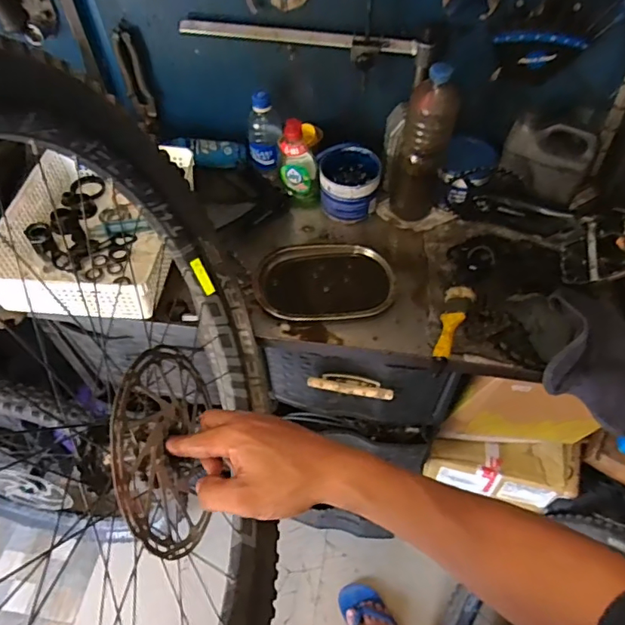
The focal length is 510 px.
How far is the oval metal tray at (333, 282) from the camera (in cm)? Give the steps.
Opposite edges: (254, 282), (395, 282)
Actual size ≈ 22.3 cm
Size in pixels = 395 - 254 = 141 px
Depth = focal length * actual size / size in pixels = 510 * 22.3 / 141 = 80.7 cm
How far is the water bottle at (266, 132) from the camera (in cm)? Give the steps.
Opposite edges: (266, 92), (263, 176)
Actual size ≈ 15.4 cm
Size in pixels = sqrt((266 - 263)^2 + (176 - 92)^2) = 84 px
Depth = focal length * actual size / size in pixels = 510 * 15.4 / 84 = 93.5 cm
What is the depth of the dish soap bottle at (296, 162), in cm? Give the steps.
Opposite edges: (295, 118), (300, 204)
Actual size ≈ 15.3 cm
Size in pixels = sqrt((300 - 295)^2 + (204 - 118)^2) = 86 px
Depth = focal length * actual size / size in pixels = 510 * 15.3 / 86 = 90.7 cm
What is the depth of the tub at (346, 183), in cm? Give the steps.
Opposite edges: (349, 143), (349, 223)
Actual size ≈ 14.0 cm
Size in pixels = 223 - 143 = 80 px
Depth = focal length * actual size / size in pixels = 510 * 14.0 / 80 = 89.2 cm
